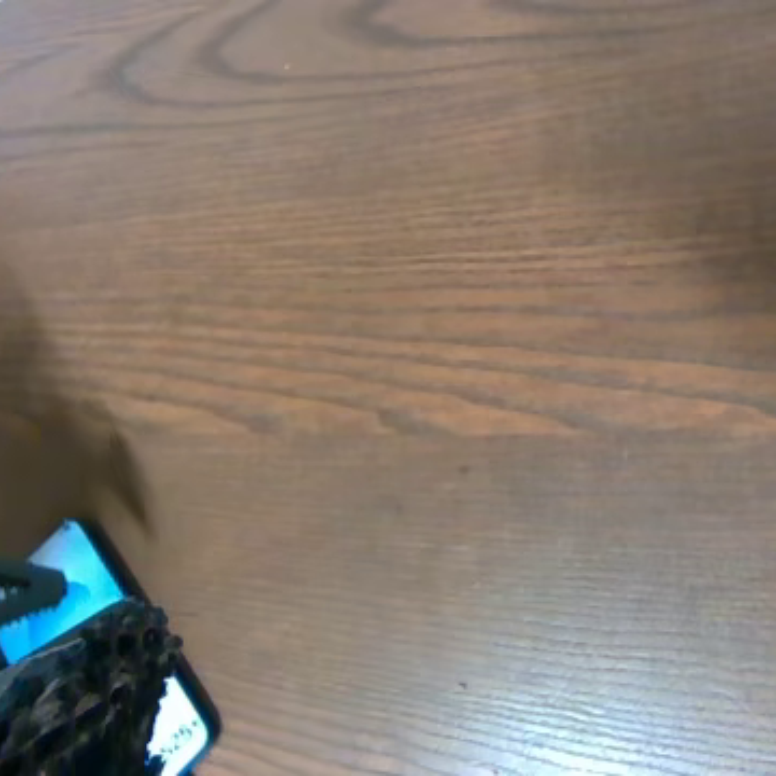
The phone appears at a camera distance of 38.8 centimetres.
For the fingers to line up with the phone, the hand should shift 22.6 centimetres left.
